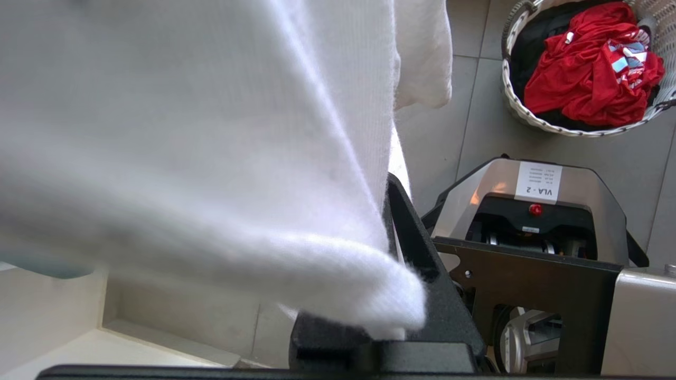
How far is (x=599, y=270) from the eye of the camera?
26.2 cm

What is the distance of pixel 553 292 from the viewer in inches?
10.66

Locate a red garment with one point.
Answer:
(591, 64)

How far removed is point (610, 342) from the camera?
259 millimetres

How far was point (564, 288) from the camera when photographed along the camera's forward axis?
0.880 ft

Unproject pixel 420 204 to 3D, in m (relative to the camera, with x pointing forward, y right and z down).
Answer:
(1.086, 0.263, 0.029)

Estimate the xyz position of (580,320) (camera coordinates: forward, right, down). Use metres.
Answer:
(0.268, 0.193, 0.099)

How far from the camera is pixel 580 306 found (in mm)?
267

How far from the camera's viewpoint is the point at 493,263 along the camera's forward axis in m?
0.28

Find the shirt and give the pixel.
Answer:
(200, 158)

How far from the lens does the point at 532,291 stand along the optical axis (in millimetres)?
275

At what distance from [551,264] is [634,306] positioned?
0.06 meters

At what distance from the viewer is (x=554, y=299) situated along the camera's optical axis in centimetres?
27.1

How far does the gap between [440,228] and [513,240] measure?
20.3 centimetres

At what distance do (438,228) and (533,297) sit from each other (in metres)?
0.60
